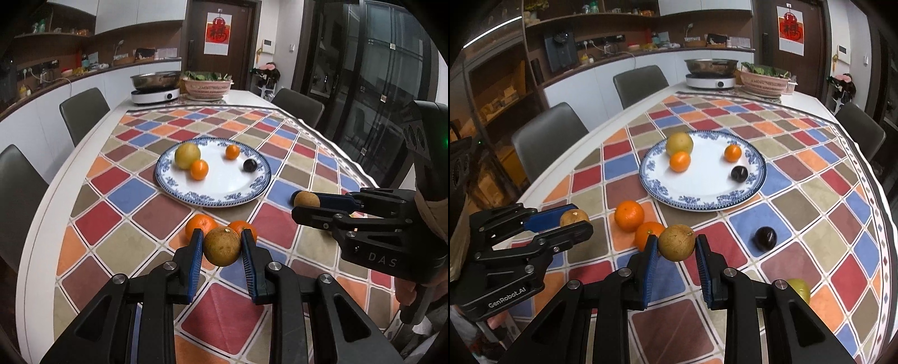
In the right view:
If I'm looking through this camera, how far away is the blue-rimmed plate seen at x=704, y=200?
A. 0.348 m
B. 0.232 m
B.
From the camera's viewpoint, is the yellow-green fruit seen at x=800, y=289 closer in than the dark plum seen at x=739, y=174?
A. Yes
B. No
A.
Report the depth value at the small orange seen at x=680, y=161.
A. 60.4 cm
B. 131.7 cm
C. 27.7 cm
C.
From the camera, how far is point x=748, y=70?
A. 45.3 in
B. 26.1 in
B.
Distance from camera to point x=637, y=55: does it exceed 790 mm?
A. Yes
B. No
A.
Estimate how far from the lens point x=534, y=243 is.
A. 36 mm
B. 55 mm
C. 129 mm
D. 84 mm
D.
